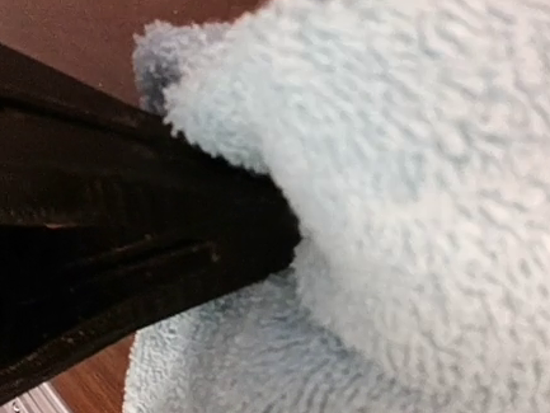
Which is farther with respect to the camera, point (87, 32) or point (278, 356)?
point (87, 32)

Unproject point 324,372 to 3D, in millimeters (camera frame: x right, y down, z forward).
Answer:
(8, 25, 62)

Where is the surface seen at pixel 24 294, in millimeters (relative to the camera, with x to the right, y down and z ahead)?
(-50, 17, 74)

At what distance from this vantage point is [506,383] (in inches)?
1.93

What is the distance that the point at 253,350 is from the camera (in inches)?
2.77

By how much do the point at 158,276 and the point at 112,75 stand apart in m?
0.088

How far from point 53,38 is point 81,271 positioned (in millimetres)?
123

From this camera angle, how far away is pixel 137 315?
0.234 feet

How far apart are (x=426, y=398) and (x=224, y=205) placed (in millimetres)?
41

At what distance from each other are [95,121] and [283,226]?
0.034m

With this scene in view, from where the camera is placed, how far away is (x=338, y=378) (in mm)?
60

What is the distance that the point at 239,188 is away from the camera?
0.064m

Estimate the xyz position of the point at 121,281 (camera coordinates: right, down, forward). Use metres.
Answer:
(-0.027, 0.013, 0.072)

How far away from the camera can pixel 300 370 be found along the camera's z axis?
2.50 inches

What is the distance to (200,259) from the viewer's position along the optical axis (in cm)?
7.1

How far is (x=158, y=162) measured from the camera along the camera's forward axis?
0.059 meters

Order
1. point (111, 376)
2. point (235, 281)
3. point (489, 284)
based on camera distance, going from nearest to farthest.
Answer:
point (489, 284)
point (235, 281)
point (111, 376)

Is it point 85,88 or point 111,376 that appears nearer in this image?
point 85,88

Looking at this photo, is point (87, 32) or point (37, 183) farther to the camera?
point (87, 32)

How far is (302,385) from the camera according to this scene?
0.203ft

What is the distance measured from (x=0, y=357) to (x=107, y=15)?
0.369ft

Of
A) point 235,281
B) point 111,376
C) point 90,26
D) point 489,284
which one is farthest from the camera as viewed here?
point 111,376

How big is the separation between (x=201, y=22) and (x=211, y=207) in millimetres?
67
